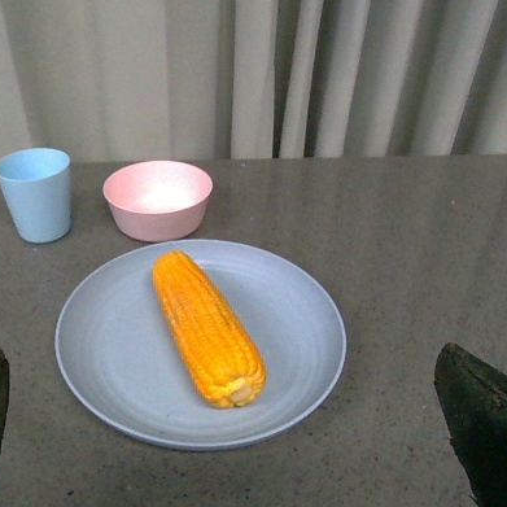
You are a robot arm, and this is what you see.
The approach depth from the fingertips to the grey plate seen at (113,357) is about 23.0 cm.
The along-axis distance from the fingertips to the pale blue cup works out to 39.0 cm.
The left/right displacement of the pale blue cup relative to the tool tip is 15.0 cm to the left.
